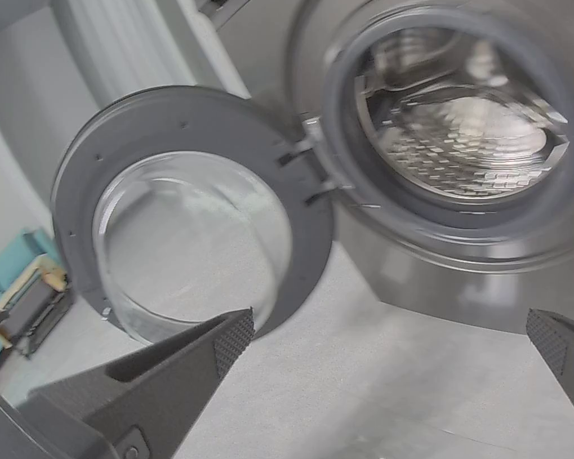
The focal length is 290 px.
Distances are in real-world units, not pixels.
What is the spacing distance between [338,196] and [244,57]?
0.251 metres

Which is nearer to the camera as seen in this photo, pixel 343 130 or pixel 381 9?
pixel 381 9

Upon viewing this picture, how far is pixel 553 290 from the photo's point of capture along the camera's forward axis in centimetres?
30.3

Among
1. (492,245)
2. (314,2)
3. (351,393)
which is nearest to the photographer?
(314,2)

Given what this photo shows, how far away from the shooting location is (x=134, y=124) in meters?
0.362

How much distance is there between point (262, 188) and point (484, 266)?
0.320 meters

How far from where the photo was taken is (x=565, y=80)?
0.143 meters

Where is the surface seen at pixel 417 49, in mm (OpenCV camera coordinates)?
(241, -354, 467)

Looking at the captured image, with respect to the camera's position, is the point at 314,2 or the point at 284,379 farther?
the point at 284,379

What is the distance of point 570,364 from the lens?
0.058 meters

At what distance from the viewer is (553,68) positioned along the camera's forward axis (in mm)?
145

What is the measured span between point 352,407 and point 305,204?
46.3cm

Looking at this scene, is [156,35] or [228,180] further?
[156,35]

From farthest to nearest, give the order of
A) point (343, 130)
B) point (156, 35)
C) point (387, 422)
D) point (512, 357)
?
1. point (156, 35)
2. point (387, 422)
3. point (512, 357)
4. point (343, 130)

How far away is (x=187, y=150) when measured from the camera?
387mm

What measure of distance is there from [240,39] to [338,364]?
0.705 m

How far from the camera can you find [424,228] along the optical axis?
392 mm

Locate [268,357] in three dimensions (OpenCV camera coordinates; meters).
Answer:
(-0.064, 0.364, 0.850)

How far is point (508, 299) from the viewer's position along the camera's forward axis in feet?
1.255

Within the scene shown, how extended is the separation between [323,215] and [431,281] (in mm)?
227

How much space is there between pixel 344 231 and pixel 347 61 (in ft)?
1.075

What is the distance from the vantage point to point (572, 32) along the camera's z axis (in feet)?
0.376

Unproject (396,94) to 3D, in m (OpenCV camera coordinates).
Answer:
(0.227, -0.290, 0.557)
